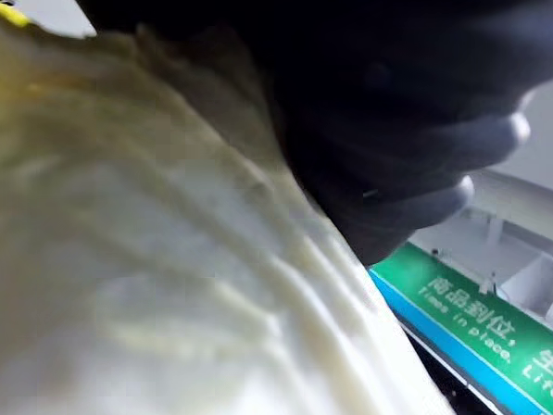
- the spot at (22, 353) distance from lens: 2.7 in
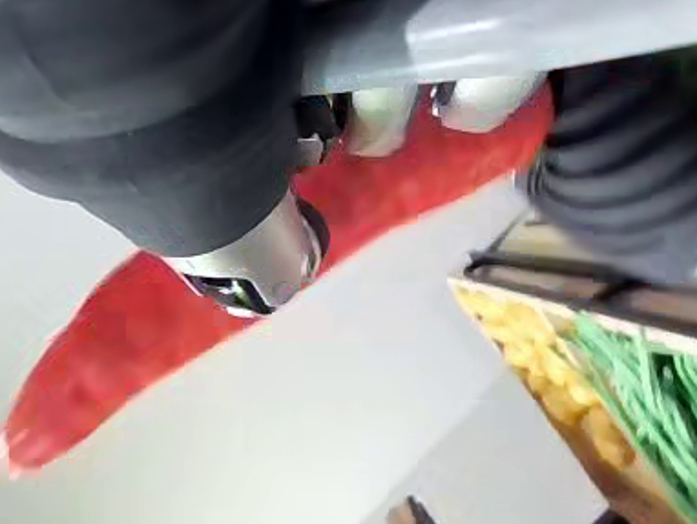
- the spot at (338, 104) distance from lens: 4.7 in
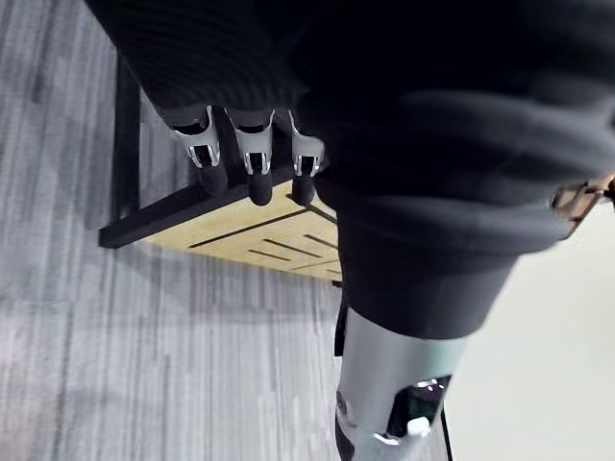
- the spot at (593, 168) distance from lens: 2.7 in
